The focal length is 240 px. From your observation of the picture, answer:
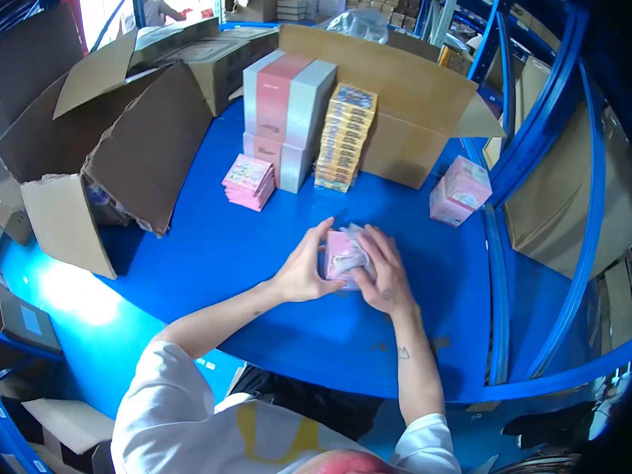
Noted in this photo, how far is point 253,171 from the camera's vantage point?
1.501 feet

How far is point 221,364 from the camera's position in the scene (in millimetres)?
1179

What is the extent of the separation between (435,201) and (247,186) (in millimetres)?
449

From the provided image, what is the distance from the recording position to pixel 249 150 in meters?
0.468

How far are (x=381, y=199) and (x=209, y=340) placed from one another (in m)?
0.492

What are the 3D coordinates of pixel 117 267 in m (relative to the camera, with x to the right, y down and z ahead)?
(-0.395, 0.068, 0.364)

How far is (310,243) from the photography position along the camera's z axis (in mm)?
384

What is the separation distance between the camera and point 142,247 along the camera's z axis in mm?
417

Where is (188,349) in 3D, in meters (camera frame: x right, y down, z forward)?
(-0.195, 0.182, 0.316)

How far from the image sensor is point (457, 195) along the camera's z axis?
484 millimetres

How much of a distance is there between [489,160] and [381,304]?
31.88 inches

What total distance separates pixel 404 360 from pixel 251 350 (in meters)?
0.254

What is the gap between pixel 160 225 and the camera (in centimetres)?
42.9

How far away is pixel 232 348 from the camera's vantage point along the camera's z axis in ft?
1.194

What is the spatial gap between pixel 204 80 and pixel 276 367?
746 mm

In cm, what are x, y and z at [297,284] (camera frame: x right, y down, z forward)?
(-2.8, 7.4, 37.6)

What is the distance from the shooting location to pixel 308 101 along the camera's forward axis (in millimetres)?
340

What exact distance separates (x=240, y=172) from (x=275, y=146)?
0.295 feet
